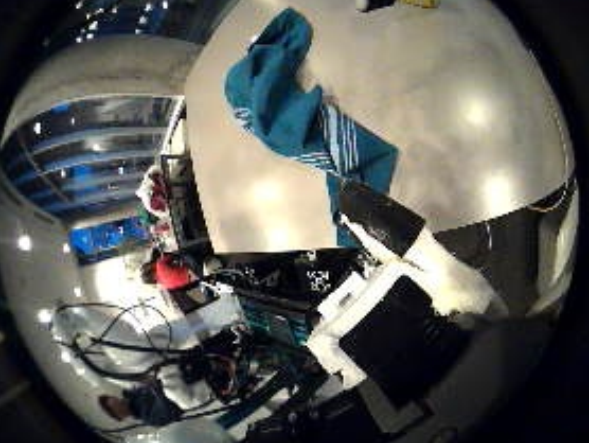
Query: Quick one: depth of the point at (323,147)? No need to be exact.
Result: Depth: 22 centimetres.
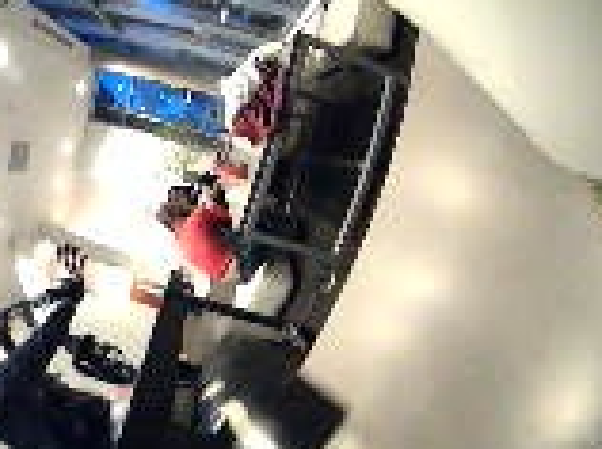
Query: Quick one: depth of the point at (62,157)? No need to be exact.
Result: Depth: 414 centimetres.
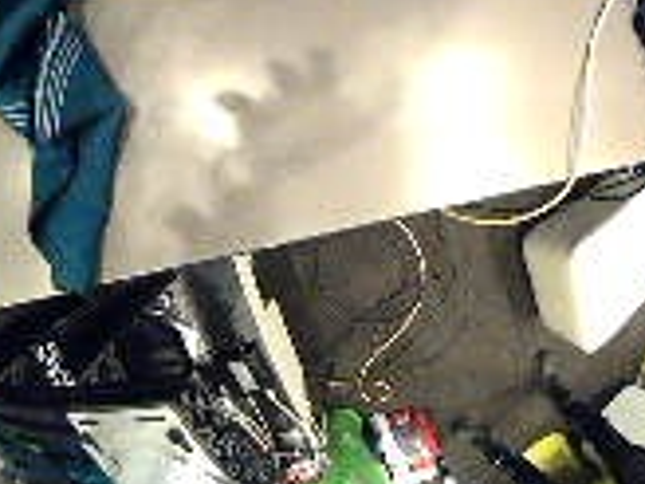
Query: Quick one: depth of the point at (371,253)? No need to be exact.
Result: Depth: 95 centimetres.
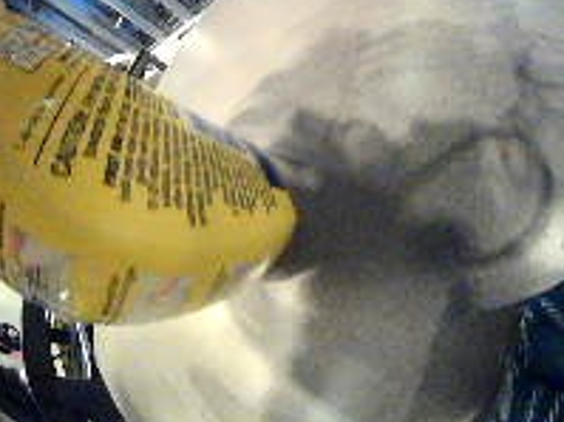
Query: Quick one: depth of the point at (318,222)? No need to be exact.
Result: Depth: 9 centimetres.
